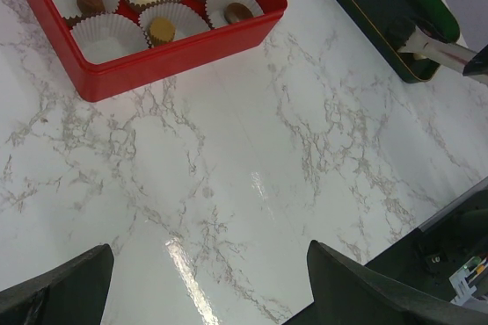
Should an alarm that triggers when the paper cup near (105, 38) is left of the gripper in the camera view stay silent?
No.

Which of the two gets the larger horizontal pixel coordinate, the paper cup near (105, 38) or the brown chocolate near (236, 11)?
The brown chocolate.

